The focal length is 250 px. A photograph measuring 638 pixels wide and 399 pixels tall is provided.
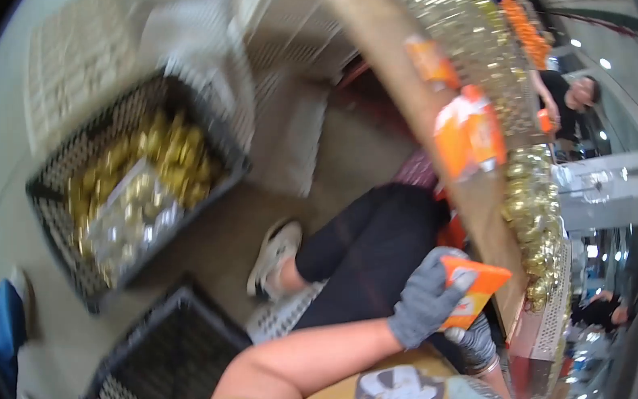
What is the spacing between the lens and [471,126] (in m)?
0.33

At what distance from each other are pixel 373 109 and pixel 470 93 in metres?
0.57

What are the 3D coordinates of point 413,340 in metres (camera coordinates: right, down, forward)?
(0.115, 0.177, 0.259)

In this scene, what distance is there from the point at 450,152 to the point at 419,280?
0.686 feet

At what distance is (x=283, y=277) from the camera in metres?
0.55

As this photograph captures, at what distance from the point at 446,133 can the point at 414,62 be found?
0.14m

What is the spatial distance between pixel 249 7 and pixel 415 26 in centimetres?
37.9

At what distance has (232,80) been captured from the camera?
580 mm

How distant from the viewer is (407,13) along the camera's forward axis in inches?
14.54

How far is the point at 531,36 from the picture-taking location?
2.25m

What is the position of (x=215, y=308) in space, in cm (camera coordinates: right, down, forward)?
(-29.3, 29.5, 60.1)

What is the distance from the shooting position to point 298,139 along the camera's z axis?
76.8 cm

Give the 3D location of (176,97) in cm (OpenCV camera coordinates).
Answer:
(-37.6, -26.5, 53.4)

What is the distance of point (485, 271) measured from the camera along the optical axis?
25.8cm

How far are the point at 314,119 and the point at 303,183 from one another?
223mm

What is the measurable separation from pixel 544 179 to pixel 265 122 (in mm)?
1000

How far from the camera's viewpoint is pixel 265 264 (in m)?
0.61

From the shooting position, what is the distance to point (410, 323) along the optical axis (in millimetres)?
262
